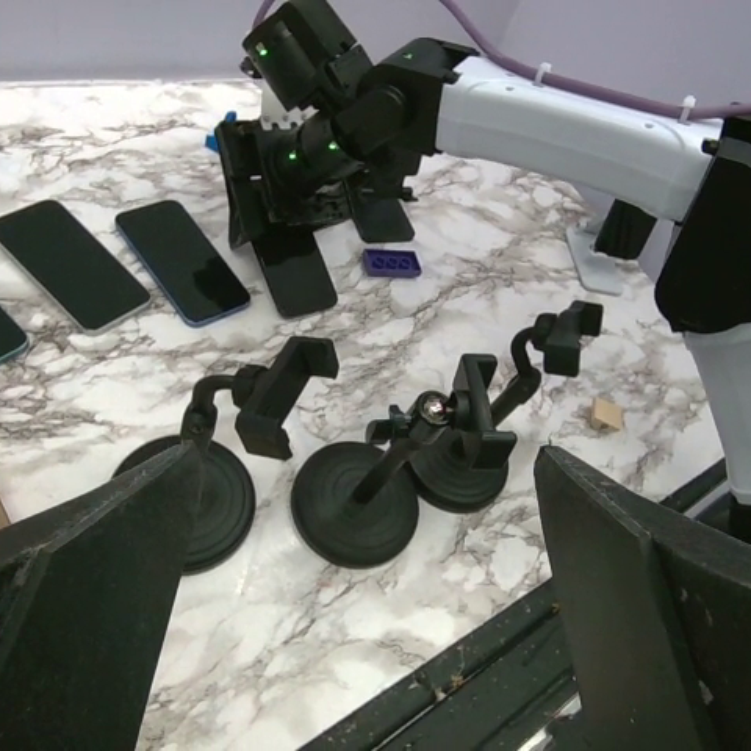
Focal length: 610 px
Relative to the end effector, the stand located at (x=454, y=485) falls on the right.
The z-distance from the camera to the stand located at (x=454, y=485) is 0.565 metres.
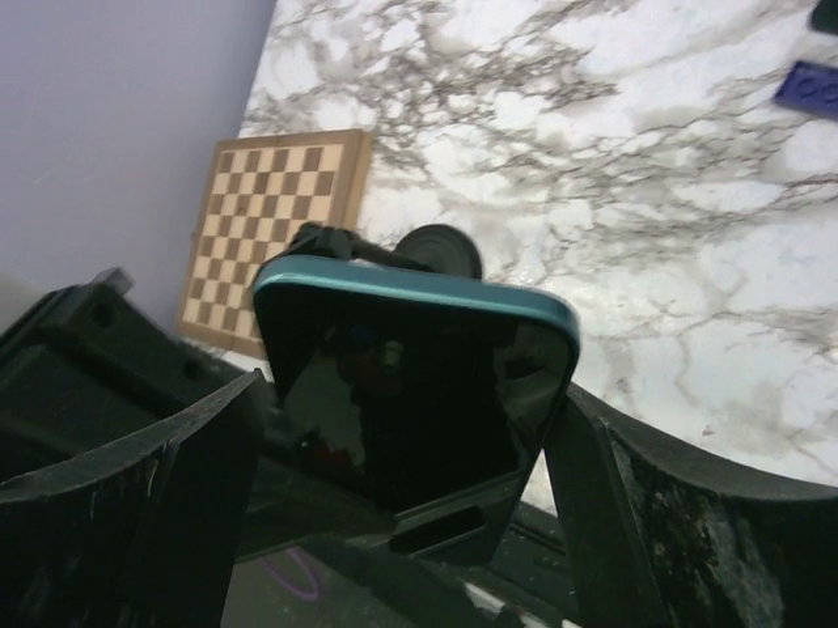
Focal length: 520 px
The z-distance from the camera to the phone is 0.120 metres.
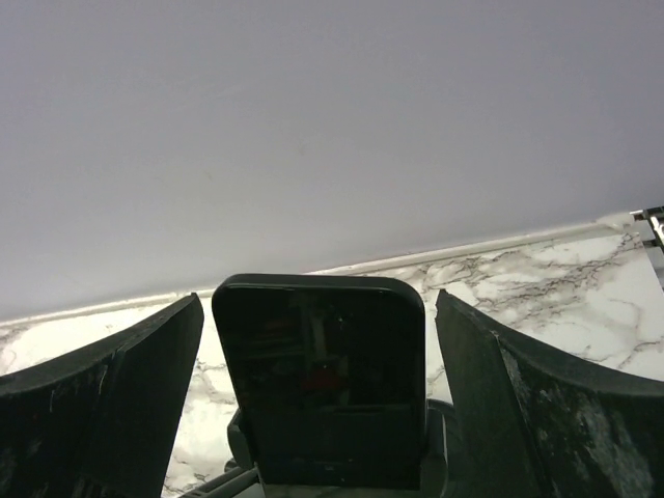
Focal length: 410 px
The z-distance from the camera to the phone is 0.125 metres.
